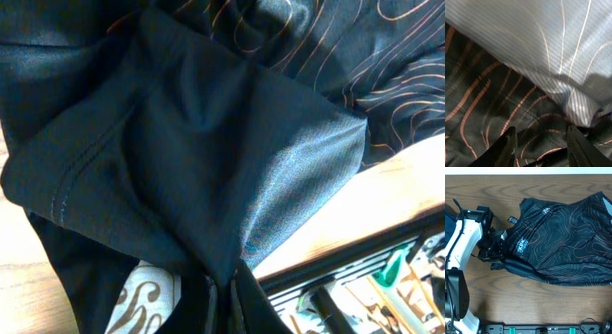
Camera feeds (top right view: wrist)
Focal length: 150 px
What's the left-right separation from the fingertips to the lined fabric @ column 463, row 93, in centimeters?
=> left by 5 centimeters
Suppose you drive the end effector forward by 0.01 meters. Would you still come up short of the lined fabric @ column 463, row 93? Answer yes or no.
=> yes
